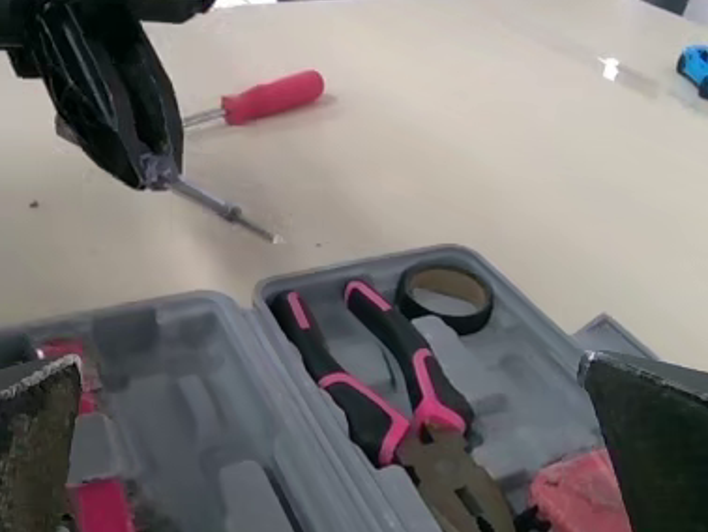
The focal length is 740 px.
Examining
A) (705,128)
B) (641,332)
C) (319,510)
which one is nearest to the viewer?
(319,510)

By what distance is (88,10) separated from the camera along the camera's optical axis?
0.870ft

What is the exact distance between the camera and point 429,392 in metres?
0.278

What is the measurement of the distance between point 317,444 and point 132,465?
0.065m

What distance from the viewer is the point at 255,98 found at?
514mm

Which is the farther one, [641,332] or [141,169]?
[641,332]

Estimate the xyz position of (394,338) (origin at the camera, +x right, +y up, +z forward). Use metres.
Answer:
(0.016, -0.030, 0.305)

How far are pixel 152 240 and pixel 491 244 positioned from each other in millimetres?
183

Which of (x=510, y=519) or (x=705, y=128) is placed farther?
(x=705, y=128)

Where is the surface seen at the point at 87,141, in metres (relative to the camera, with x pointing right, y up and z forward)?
(-0.094, 0.044, 0.253)

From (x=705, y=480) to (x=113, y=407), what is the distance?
0.231 m

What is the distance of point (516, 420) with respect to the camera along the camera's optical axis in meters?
0.285

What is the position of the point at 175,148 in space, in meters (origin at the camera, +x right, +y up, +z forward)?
(-0.064, 0.042, 0.261)

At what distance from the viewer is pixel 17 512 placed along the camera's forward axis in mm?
71

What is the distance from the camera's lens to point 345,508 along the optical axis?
234mm

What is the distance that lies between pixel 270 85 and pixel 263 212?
0.149m

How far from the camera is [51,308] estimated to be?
32.8 cm

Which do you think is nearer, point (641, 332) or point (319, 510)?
point (319, 510)

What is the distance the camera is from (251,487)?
238mm

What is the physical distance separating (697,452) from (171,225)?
1.136ft

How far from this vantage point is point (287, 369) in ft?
0.933

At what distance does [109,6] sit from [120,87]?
37 millimetres

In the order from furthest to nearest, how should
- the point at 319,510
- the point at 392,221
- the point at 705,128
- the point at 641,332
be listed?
the point at 705,128
the point at 392,221
the point at 641,332
the point at 319,510
